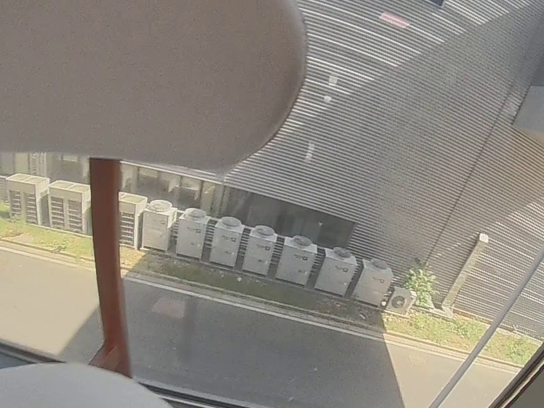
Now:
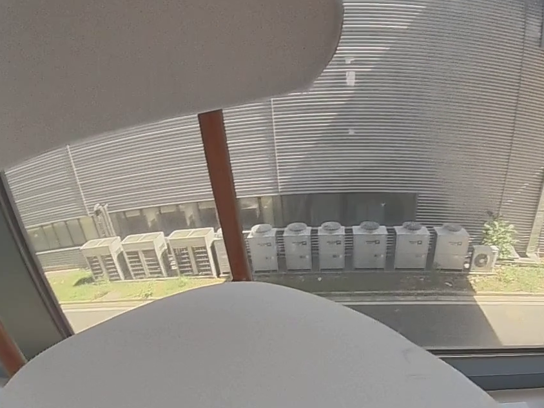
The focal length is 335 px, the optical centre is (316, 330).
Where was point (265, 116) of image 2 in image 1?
hidden
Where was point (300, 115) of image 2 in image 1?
hidden
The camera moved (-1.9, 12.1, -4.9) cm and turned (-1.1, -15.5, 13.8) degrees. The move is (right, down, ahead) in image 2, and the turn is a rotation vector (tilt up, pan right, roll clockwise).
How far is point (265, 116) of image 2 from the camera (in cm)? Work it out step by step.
Same point in image 1: hidden, so can't triangulate
Depth ≈ 52.9 cm
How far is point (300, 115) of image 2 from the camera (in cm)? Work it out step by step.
Same point in image 1: hidden, so can't triangulate
Depth ≈ 51.8 cm
